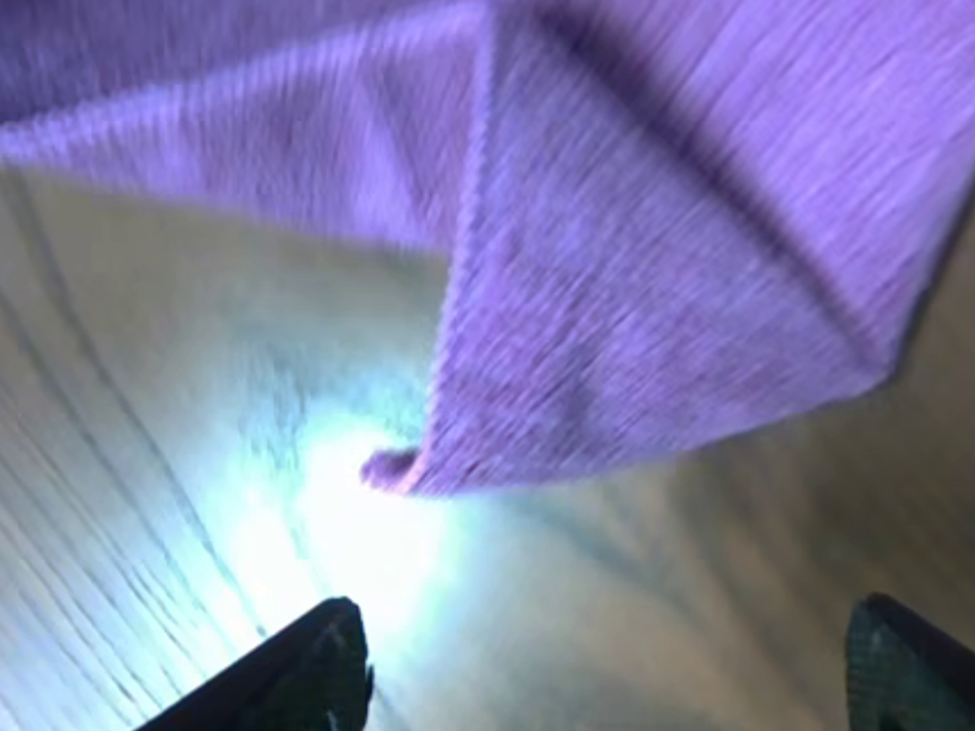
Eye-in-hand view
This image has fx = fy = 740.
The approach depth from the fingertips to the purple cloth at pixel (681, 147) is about 86 mm.
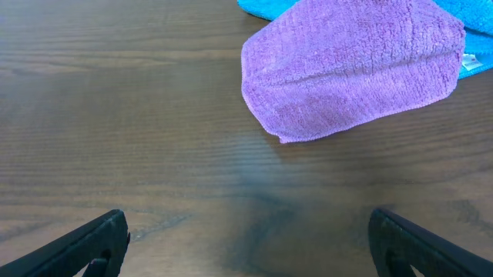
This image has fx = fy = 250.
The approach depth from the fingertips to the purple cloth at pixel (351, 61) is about 159 mm.
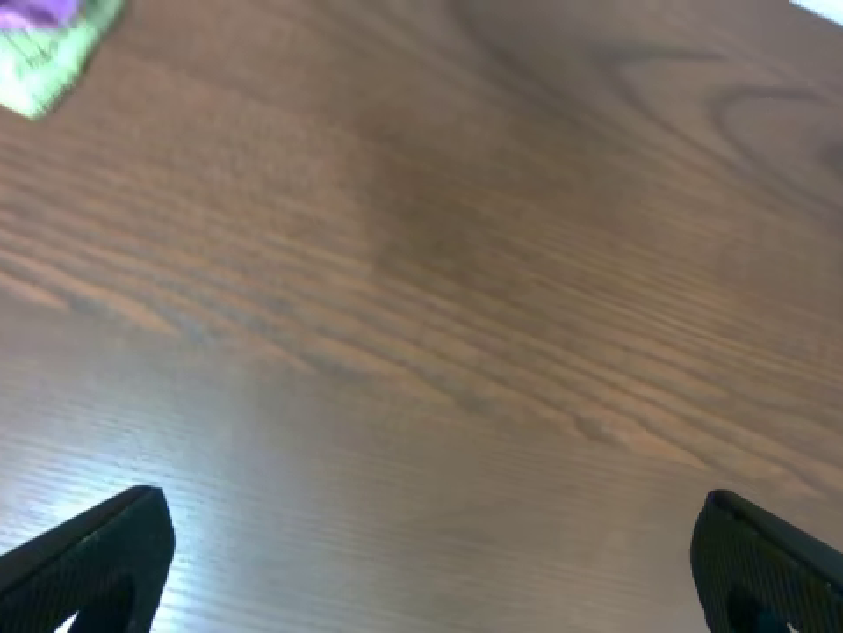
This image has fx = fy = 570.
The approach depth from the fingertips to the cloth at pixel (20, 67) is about 241 mm.
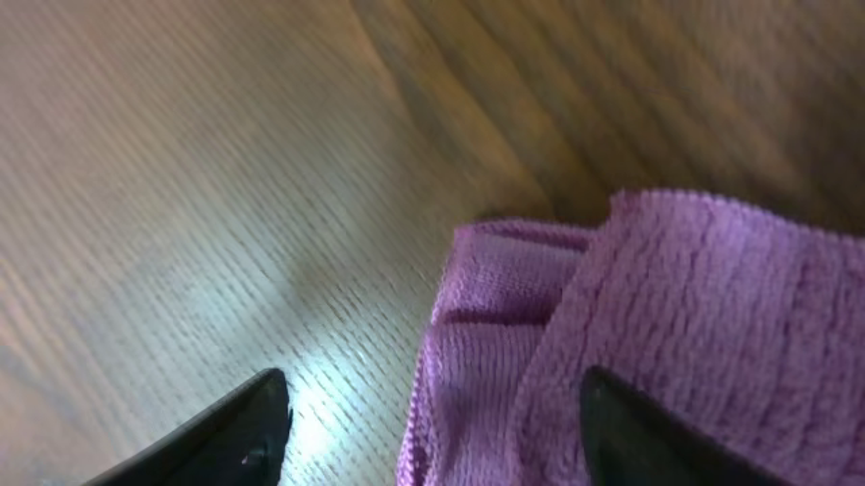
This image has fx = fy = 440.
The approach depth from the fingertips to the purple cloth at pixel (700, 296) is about 19 mm.
